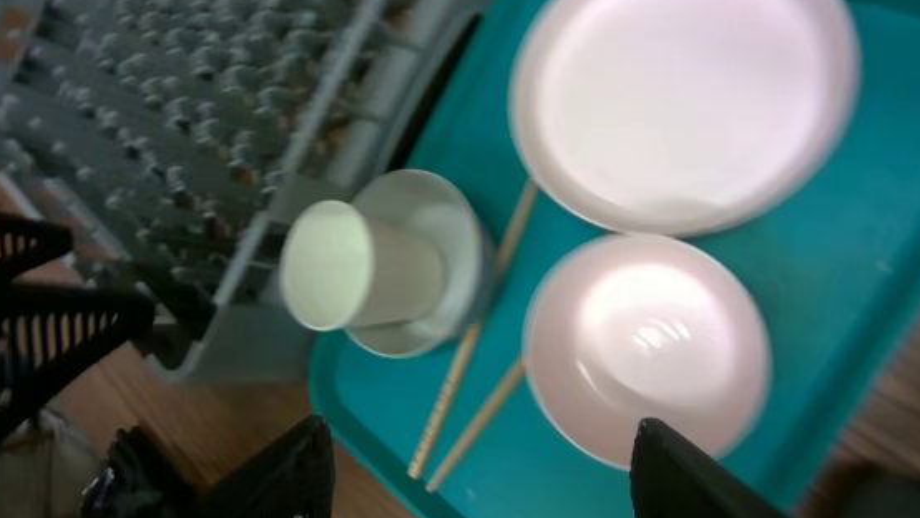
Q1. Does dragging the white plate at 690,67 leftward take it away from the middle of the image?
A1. No.

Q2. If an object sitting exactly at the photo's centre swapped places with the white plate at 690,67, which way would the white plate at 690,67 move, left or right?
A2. Left.

